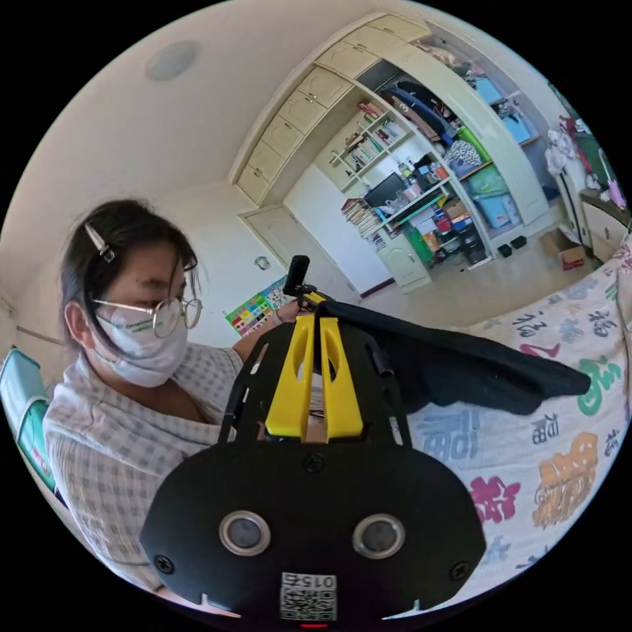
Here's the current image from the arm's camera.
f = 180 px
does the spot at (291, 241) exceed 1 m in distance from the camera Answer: Yes
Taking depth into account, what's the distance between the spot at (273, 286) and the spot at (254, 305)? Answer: 0.3 m
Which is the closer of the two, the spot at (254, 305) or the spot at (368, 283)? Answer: The spot at (254, 305)
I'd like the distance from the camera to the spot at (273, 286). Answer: 2.0 m
